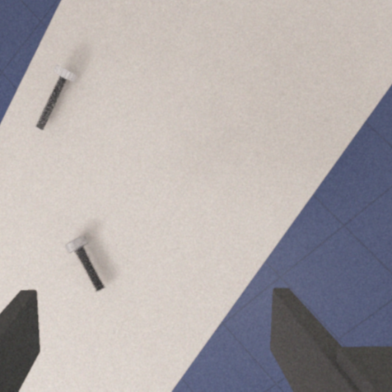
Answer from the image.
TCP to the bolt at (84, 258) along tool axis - 0.188 metres
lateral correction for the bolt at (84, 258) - left: 0.059 metres
